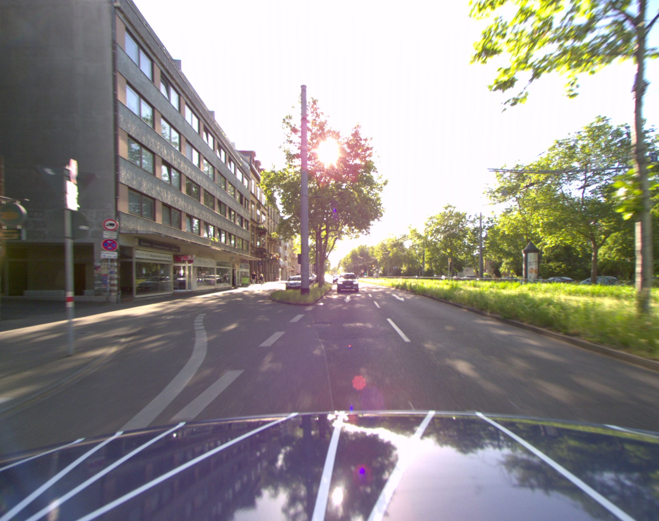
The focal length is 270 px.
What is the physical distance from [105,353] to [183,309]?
7.10 m

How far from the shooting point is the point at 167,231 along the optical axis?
1804cm

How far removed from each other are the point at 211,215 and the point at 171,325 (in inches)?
694

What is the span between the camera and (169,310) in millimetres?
12751

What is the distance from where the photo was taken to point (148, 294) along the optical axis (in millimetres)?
18137

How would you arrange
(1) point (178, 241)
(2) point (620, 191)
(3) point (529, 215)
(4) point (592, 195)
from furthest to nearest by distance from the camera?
(3) point (529, 215) → (4) point (592, 195) → (1) point (178, 241) → (2) point (620, 191)

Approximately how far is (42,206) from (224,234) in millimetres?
14791

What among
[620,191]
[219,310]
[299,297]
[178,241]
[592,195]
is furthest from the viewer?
[592,195]

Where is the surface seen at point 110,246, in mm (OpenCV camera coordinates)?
(-10605, -641, 13540)

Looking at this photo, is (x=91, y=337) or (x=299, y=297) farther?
(x=299, y=297)

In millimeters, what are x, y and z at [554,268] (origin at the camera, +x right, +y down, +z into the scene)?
(39888, 1454, 45202)

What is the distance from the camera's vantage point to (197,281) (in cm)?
2223

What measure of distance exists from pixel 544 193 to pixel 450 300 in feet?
113

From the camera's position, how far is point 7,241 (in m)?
8.75

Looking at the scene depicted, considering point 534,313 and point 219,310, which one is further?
point 219,310

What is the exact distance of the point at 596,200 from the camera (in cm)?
2352

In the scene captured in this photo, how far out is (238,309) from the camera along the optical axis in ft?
42.2

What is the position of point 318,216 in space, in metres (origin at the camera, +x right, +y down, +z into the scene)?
(-0.72, -3.20, 20.02)

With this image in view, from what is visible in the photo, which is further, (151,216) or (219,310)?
(151,216)

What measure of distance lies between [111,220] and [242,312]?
8.13 m

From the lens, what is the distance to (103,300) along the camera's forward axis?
44.8 feet

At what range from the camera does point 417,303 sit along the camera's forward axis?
10.8 meters

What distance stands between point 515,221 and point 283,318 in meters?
33.7
